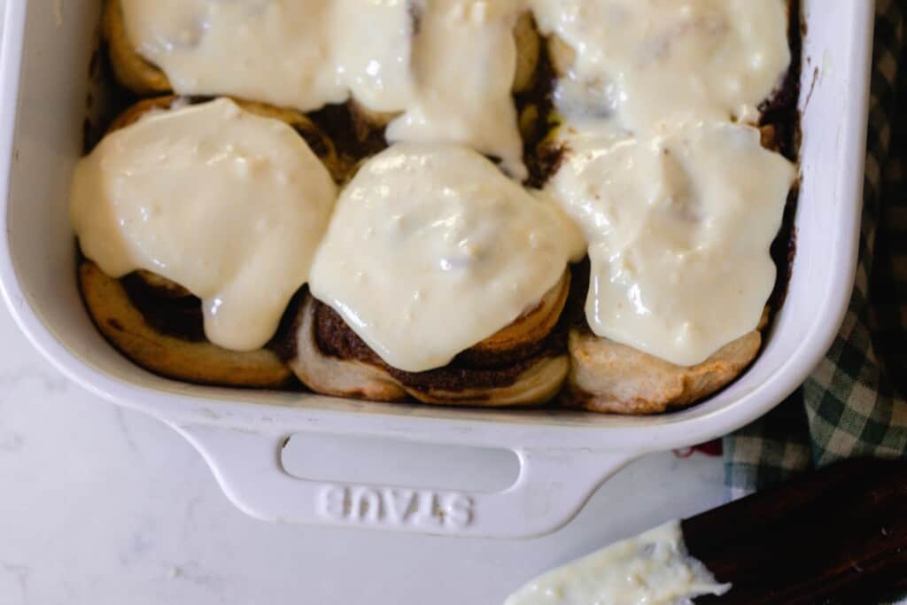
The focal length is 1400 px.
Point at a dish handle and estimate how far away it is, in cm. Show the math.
Pixel: (400, 504)
Opposite edges: (215, 476), (585, 500)
Apparent span = √((585 - 215)² + (500 - 476)²) = 371 px
Actual span ≈ 9.9 cm
Depth = focal length × actual span / apparent span = 1400 × 9.9 / 371 = 37.4 cm
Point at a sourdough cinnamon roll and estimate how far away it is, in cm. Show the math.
Pixel: (201, 233)
Opposite edges: (174, 377), (226, 100)
Apparent span = √((226 - 174)² + (377 - 100)²) = 282 px
Actual span ≈ 8.0 cm
Depth = focal length × actual span / apparent span = 1400 × 8.0 / 282 = 39.7 cm
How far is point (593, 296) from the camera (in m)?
0.396
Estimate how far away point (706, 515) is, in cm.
42.0
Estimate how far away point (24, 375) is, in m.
0.444
